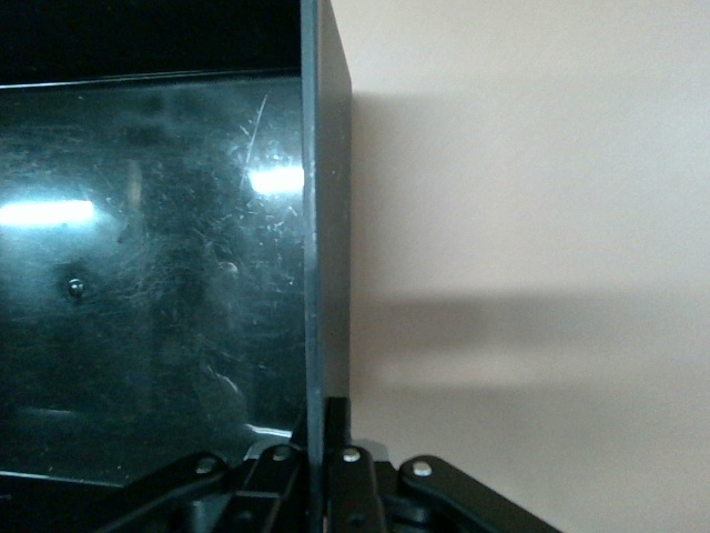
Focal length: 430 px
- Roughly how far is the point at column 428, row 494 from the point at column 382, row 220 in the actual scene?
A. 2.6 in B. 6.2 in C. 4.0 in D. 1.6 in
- B
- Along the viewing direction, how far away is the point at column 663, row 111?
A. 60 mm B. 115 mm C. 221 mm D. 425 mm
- C
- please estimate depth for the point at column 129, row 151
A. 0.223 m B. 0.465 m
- A
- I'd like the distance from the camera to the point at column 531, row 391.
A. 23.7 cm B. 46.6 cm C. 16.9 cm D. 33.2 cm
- A
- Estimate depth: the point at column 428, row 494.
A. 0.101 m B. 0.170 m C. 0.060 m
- A
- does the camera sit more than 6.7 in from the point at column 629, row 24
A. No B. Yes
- B
